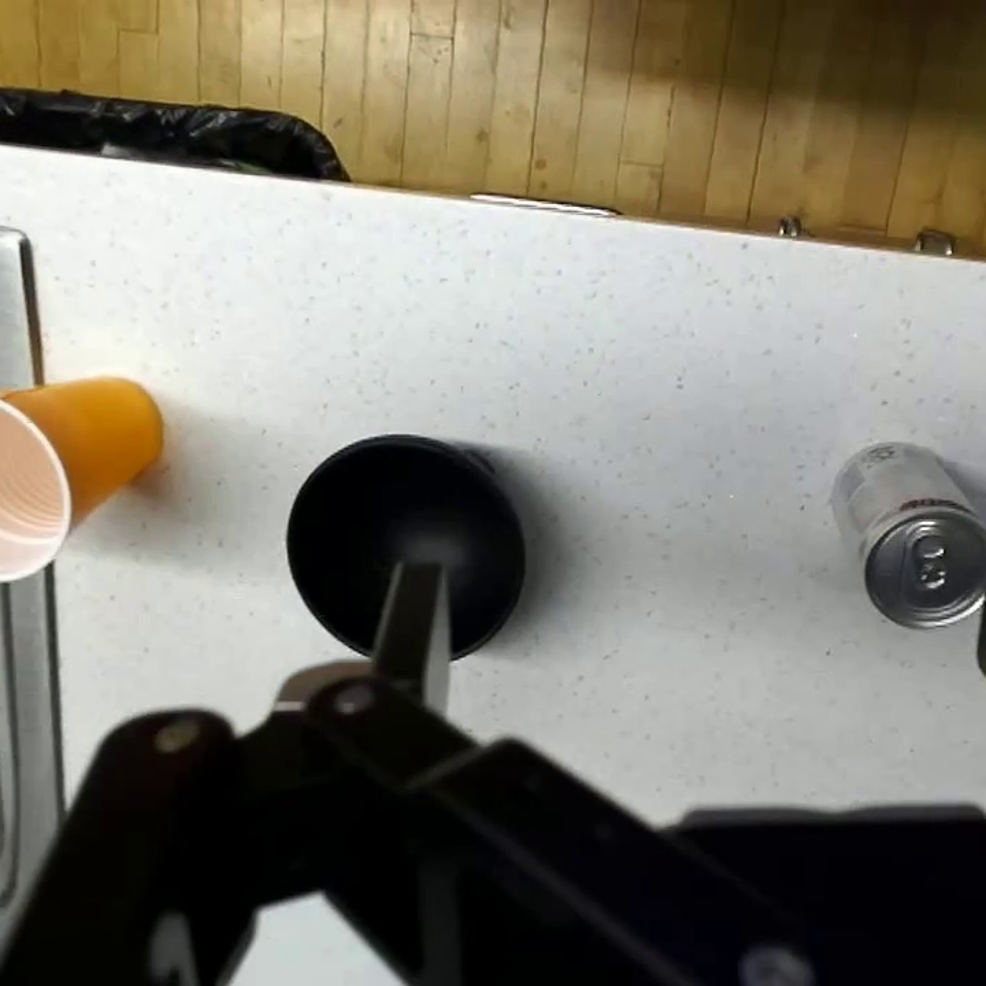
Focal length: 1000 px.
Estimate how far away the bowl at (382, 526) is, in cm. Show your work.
Actual size ≈ 12.1 cm
Edge pixels: (286, 538), (526, 553)
Size in pixels = √((526 - 286)² + (553 - 538)²) = 240 px
Distance from the camera = focal length · actual size / size in pixels = 1000 · 12.1 / 240 = 50.4 cm
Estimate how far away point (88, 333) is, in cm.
55.4
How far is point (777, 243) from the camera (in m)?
0.486
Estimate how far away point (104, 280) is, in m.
0.544
